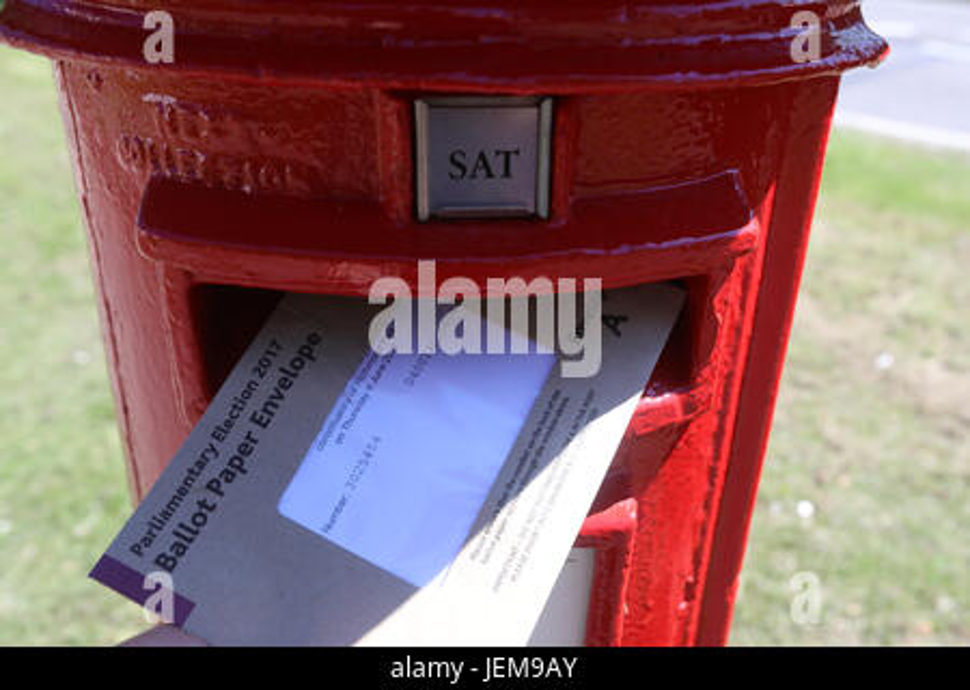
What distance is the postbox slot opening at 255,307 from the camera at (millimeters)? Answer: 621 millimeters.
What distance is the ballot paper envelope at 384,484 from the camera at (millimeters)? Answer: 542 millimeters.
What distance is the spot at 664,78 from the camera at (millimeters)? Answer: 498 millimeters.
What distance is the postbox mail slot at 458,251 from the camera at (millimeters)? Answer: 516 millimeters.
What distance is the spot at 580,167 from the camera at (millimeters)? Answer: 527 millimeters.
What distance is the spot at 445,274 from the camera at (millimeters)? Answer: 517 millimeters.
